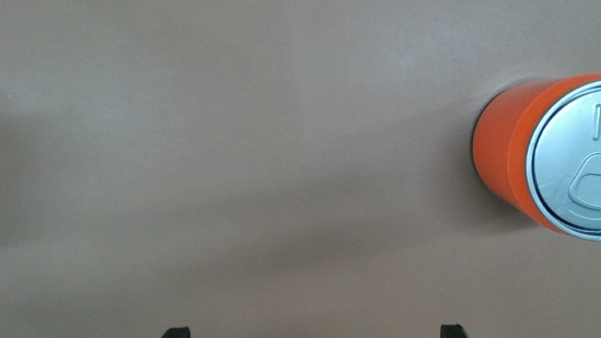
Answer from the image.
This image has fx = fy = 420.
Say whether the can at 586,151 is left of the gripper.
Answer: no
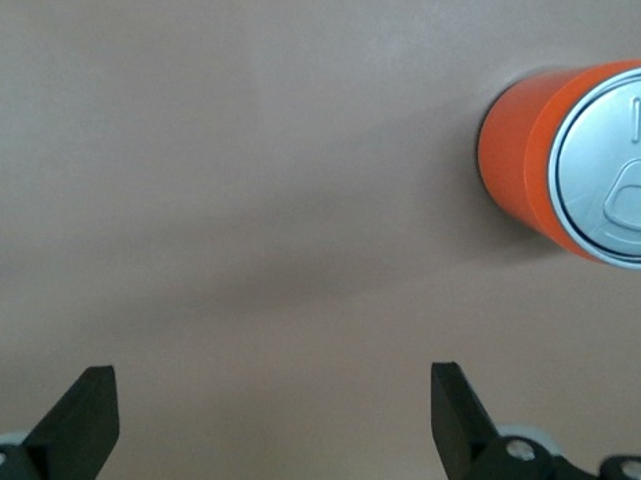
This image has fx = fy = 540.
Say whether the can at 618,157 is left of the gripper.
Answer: no
